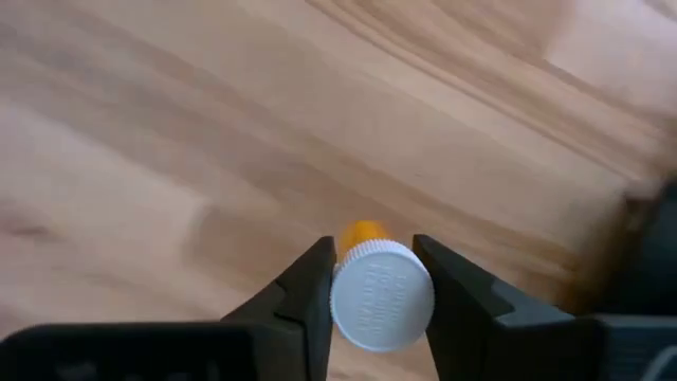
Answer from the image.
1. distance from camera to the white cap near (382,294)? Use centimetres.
8.1 cm
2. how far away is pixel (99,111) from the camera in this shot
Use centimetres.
16.3 cm
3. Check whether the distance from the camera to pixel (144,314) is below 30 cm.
yes
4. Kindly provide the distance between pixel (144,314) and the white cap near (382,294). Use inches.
5.6 in
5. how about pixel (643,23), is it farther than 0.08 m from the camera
yes
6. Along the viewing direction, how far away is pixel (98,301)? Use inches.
6.6 in
